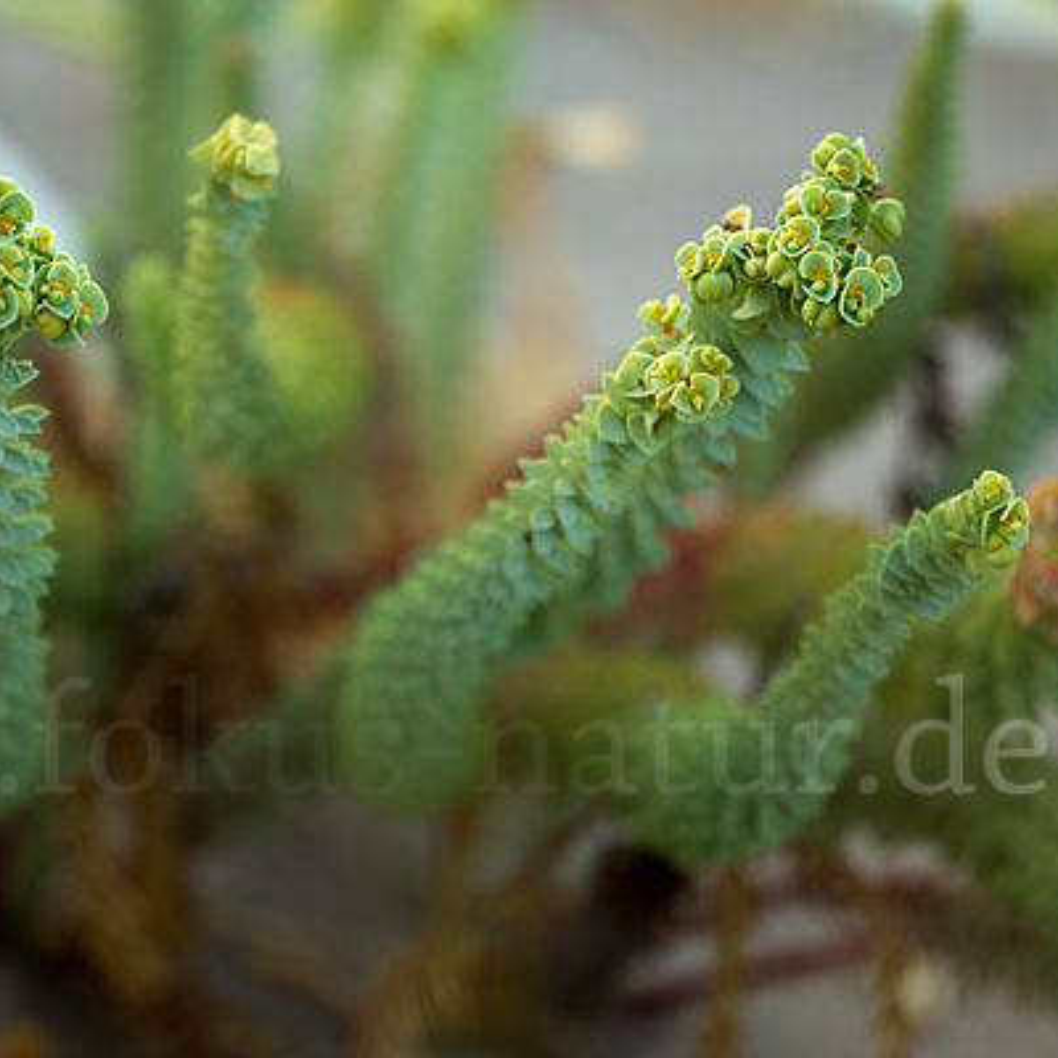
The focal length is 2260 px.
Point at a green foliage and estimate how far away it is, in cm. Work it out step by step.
Location: (614, 474)
Edges: (350, 781), (874, 167)
Apparent span = sqrt((874 - 350)**2 + (781 - 167)**2) = 807 px
Actual span ~ 14.0 cm
Distance from the camera = focal length * actual span / apparent span = 2260 * 14.0 / 807 = 39.2 cm
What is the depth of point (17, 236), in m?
0.357
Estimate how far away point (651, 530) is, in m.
0.411
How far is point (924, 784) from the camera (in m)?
0.470
